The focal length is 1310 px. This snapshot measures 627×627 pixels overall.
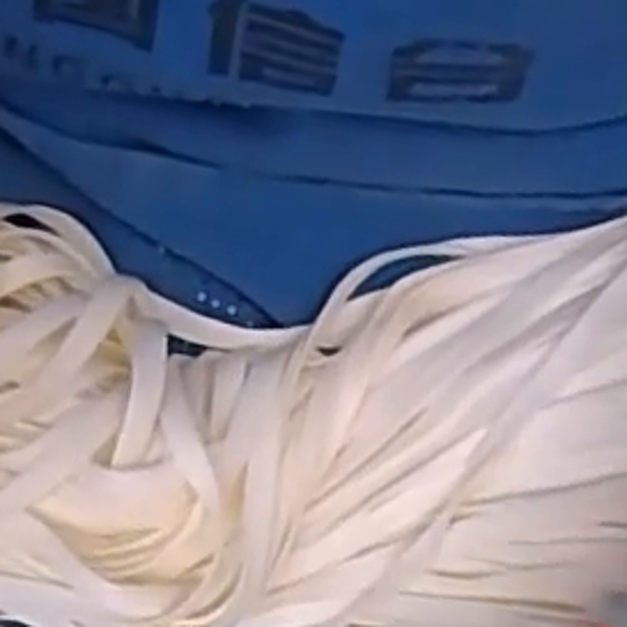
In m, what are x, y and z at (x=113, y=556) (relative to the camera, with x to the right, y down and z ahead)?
(-0.050, 0.060, 0.319)

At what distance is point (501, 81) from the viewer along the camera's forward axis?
0.294 m

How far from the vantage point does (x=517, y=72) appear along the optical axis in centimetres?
29.2

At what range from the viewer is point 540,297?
13.66 inches

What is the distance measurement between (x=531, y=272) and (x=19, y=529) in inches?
5.86

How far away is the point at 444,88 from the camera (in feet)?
0.969

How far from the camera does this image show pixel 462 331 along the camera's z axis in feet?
1.131

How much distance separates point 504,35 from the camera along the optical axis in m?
0.281

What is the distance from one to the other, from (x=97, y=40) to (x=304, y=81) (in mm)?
49

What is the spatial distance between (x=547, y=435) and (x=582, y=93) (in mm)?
84

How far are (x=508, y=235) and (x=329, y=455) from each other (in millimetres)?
77

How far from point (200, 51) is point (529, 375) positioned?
0.373 ft

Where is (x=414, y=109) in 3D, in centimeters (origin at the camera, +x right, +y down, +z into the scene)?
(2.2, -4.5, 30.1)

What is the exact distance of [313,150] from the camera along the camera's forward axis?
32.2cm

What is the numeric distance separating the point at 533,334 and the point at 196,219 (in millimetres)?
92

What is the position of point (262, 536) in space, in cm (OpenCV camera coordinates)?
(-1.3, 5.5, 32.2)

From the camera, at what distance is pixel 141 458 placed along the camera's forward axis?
0.318 meters

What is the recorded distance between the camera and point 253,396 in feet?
1.097
